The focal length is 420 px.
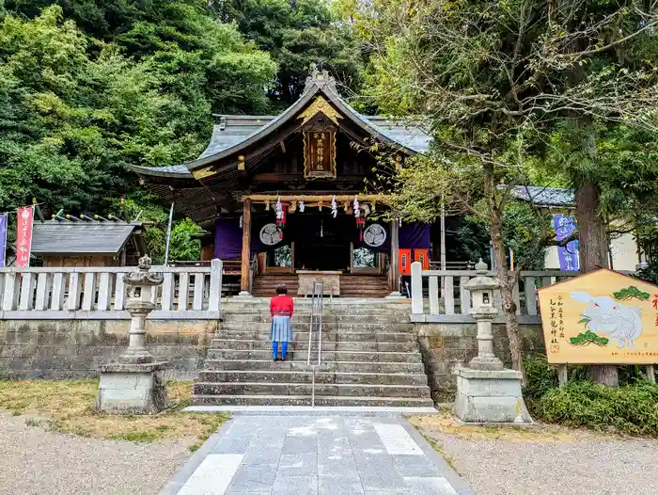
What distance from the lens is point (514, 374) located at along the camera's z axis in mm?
5742

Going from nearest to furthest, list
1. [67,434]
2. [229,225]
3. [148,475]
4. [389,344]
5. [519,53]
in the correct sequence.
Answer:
[148,475] → [67,434] → [519,53] → [389,344] → [229,225]

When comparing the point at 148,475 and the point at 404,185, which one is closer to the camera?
the point at 148,475

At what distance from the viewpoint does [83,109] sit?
19.8 meters

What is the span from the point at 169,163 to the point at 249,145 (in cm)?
1257

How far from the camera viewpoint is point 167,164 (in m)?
20.7

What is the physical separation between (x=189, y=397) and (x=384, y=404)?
3114 mm

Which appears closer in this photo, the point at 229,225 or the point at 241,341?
the point at 241,341

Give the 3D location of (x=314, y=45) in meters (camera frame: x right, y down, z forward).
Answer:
(-1.01, -13.97, 29.05)

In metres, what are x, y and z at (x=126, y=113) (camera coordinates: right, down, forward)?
(-10.50, -6.95, 21.73)

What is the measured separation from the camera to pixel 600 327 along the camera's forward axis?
619 cm

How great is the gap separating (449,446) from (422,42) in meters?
5.85

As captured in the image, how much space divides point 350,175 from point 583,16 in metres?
5.82

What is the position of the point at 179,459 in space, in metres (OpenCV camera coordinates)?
(-1.48, 2.09, 4.13)

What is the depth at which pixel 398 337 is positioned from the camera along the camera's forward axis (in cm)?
765

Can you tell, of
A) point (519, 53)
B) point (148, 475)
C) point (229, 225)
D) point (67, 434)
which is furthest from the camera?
point (229, 225)

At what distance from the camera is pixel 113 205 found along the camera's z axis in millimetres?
20188

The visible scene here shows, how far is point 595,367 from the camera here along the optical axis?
627 centimetres

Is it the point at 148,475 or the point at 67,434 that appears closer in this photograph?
the point at 148,475

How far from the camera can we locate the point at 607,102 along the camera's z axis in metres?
5.91

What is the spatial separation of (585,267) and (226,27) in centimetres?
2713

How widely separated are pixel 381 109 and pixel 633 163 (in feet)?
13.6

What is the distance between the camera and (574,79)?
6.67 m
